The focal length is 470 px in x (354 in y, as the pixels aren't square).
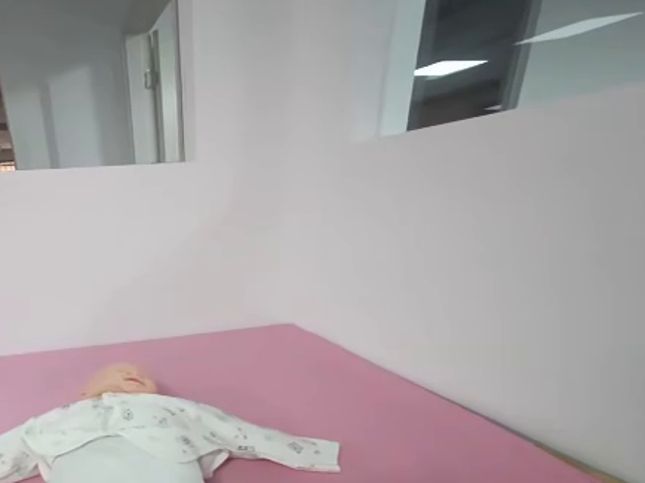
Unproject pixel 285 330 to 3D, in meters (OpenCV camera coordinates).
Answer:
(-0.068, 0.259, 1.091)

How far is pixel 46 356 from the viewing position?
2.812 feet

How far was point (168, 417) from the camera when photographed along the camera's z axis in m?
0.488

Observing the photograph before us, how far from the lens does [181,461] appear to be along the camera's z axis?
406 mm

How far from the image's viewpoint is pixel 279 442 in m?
0.536

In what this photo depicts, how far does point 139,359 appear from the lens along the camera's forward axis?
2.895 feet

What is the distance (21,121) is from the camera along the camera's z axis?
6.233 feet

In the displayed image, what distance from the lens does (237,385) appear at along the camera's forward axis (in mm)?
793

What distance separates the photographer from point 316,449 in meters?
0.549

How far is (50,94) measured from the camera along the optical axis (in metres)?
1.912
